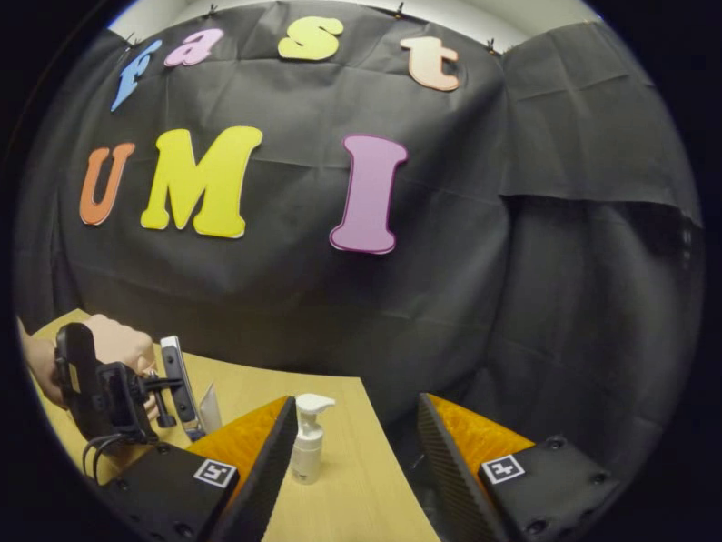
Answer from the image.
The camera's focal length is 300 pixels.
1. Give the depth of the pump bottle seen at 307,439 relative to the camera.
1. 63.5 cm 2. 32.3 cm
2. 32.3 cm
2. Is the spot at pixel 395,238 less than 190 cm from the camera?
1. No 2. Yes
2. Yes
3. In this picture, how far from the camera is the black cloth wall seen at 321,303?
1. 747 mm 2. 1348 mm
1. 747 mm
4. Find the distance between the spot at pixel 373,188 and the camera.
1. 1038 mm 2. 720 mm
2. 720 mm
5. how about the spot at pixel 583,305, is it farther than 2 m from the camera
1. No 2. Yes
1. No
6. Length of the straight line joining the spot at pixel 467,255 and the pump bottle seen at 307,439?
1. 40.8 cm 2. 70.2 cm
2. 70.2 cm
